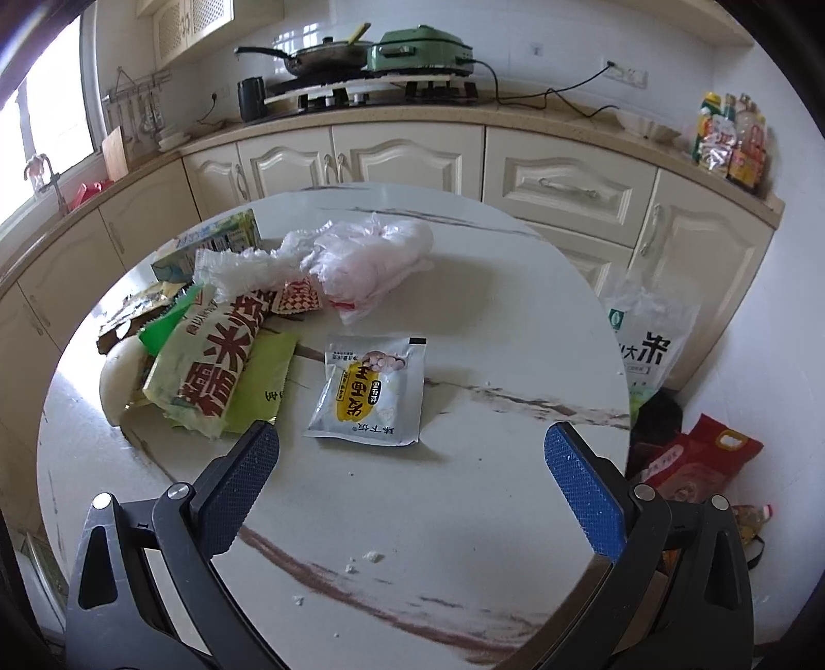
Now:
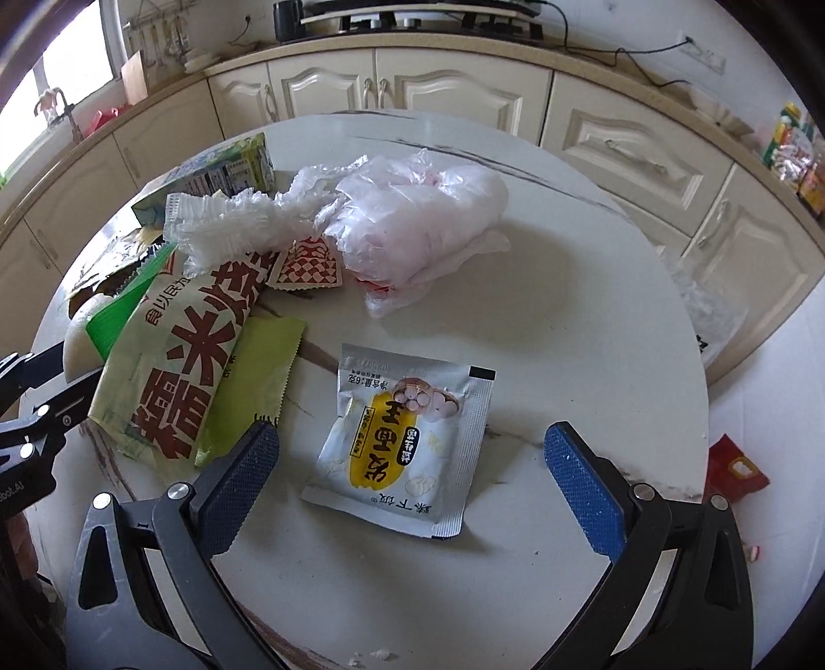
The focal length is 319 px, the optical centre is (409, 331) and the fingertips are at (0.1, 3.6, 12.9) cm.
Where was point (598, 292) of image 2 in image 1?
[511, 292]
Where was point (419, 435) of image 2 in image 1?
[381, 384]
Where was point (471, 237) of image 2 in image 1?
[406, 264]
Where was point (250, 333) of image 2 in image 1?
[260, 344]
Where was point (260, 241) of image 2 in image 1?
[263, 280]
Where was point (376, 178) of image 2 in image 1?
[339, 234]
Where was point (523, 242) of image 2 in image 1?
[450, 267]
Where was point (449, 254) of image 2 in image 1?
[393, 276]
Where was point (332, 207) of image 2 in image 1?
[311, 255]
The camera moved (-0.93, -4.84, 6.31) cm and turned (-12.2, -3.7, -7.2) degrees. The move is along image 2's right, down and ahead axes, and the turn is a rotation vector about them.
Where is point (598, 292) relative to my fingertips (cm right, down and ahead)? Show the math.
Match in image 1: (511, 292)
Lens distortion: noticeable, but triangulation still works here
Without the rotation = (511, 292) rotated by (12.2, 3.7, 7.2) degrees = (549, 234)
Shift in y = 234 − 292 = -58 px
Pixels from centre = 234 − 331 = -97 px
Depth = (focal length × move down − pixels from centre × move ahead) / shift = (319 × (-4.84) − (-97) × 6.31) / (-58) = (-1543.96 − (-612.07)) / (-58) = -931.89 / (-58) = 16.1 cm
Right of the camera ≈ 11.0 cm
Down from the camera ≈ -2.3 cm
From the fingertips = (right, down, depth) − fingertips = (11.0, -2.3, 16.1) − (0.1, 3.6, 12.9) = (10.9, -5.9, 3.2) cm
Would the fingertips close on that exact spot? no
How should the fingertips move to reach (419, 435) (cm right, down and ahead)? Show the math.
Match in image 1: (381, 384)
Lens distortion: small
Without the rotation = (381, 384) rotated by (12.2, 3.7, 7.2) degrees = (400, 313)
Shift in y = 313 − 435 = -122 px
Pixels from centre = 313 − 331 = -18 px
Depth = (focal length × move down − pixels from centre × move ahead) / shift = (319 × (-4.84) − (-18) × 6.31) / (-122) = (-1543.96 − (-113.58)) / (-122) = -1430.38 / (-122) = 11.7 cm
Right of the camera = (x − centre x) × depth / focal length = (419 − 409) × 11.7 / 319 = 0.4 cm
Down from the camera = (y − centre y) × depth / focal length = (435 − 331) × 11.7 / 319 = 3.8 cm
From the fingertips = (right, down, depth) − fingertips = (0.4, 3.8, 11.7) − (0.1, 3.6, 12.9) = (0.3, 0.2, -1.2) cm
Would the fingertips close on that exact spot? yes
